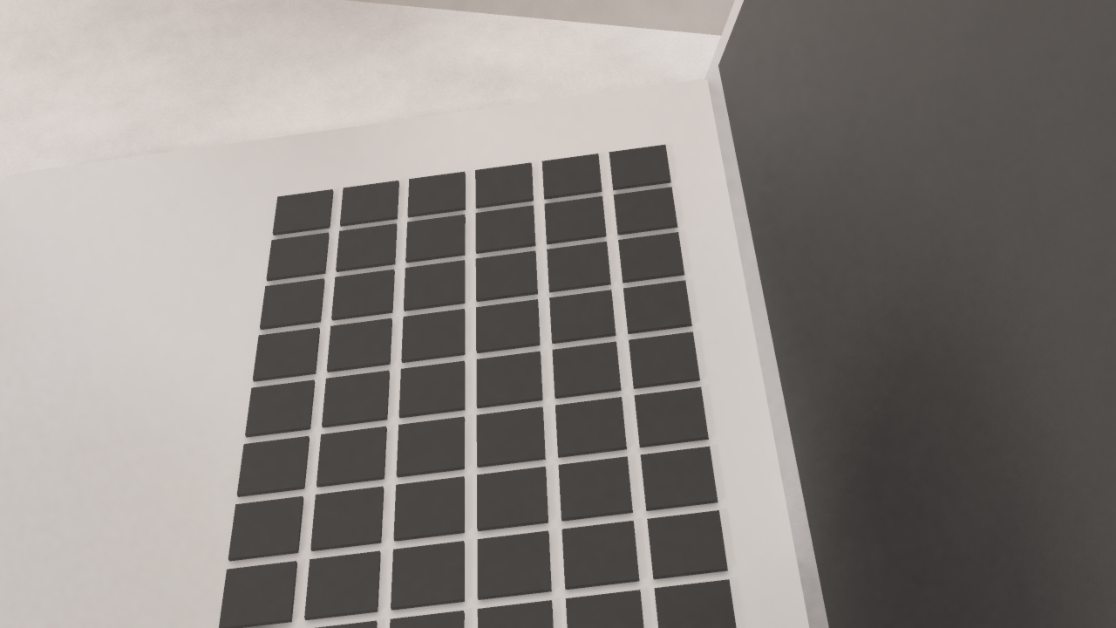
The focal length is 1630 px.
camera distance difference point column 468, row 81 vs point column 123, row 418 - 4 in
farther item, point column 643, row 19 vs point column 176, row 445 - point column 643, row 19
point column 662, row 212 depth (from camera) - 17 in
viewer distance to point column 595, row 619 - 13 in
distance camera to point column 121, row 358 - 17 in
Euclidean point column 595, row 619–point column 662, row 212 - 5 in
